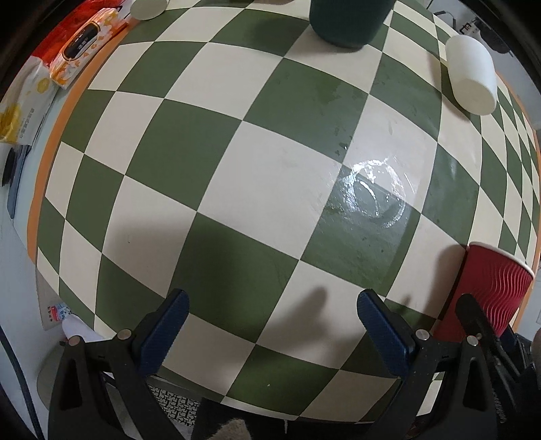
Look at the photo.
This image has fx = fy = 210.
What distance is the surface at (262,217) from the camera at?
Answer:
140 millimetres from the camera.
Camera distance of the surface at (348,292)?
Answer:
I'd estimate 142 millimetres.
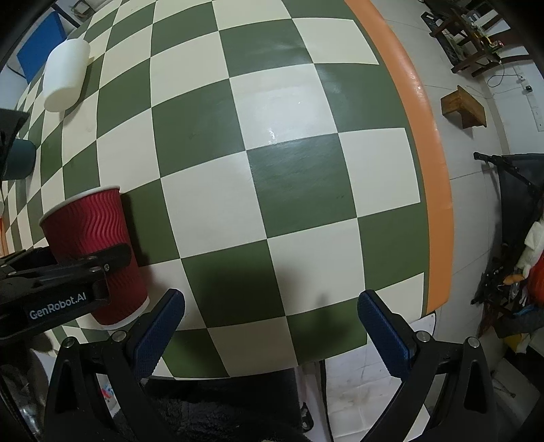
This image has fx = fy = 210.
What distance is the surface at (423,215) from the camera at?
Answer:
173 millimetres from the camera.
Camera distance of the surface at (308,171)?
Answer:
I'd estimate 168 millimetres.
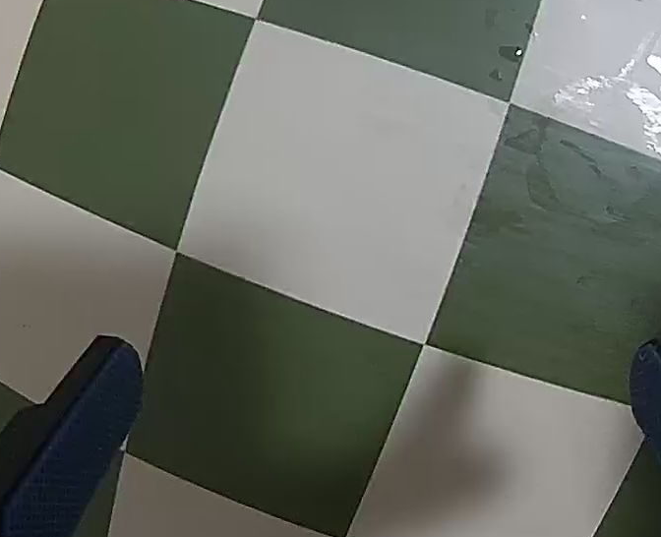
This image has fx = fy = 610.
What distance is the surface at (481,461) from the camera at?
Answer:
180 millimetres from the camera.
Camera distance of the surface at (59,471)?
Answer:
I'd estimate 84 millimetres.
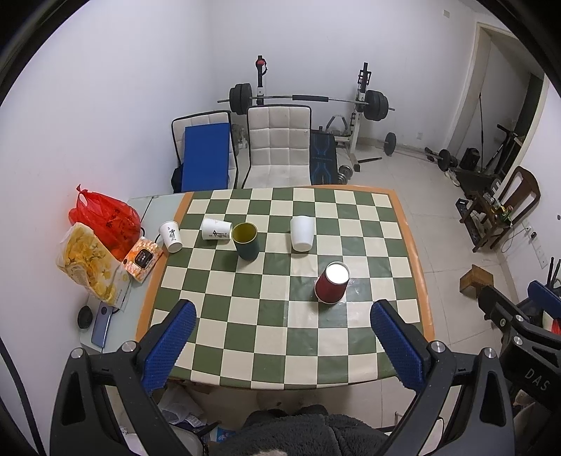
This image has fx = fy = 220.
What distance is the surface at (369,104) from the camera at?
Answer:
1642 millimetres from the camera.
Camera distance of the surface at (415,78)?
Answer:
I'd estimate 1565 millimetres.
